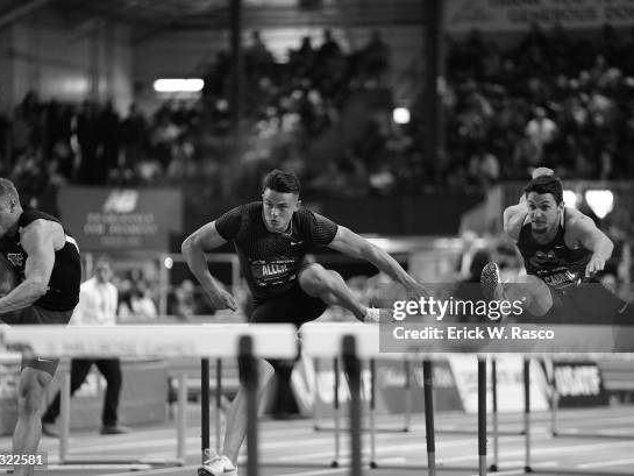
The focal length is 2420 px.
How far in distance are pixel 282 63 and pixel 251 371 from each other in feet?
142

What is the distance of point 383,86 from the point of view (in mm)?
53316

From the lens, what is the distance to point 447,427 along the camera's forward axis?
30.2 metres

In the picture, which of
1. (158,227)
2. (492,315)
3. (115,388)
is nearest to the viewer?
(492,315)

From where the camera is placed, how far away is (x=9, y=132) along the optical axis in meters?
43.0

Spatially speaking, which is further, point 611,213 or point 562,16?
point 562,16

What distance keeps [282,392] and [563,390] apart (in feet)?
18.2

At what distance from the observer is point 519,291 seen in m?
14.9

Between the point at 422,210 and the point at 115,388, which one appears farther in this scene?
the point at 422,210

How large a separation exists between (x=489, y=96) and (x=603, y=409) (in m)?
14.4

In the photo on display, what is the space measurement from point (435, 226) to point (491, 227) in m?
2.89

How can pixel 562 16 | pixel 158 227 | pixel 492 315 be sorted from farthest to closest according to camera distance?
1. pixel 562 16
2. pixel 158 227
3. pixel 492 315

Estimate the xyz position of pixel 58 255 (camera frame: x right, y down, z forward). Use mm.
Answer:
(-1701, 115, 15967)

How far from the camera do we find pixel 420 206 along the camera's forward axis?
45576 mm

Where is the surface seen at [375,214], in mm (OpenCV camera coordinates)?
(1103, -441, 45950)

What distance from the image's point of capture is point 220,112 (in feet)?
167

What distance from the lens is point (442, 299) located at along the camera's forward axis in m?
14.4

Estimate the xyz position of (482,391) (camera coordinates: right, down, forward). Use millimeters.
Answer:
(1074, 999, 15768)

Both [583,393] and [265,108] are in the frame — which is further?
[265,108]

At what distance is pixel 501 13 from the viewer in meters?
49.6

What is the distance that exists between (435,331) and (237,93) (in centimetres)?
3689

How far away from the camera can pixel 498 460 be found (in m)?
23.3

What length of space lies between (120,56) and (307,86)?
20.0 ft
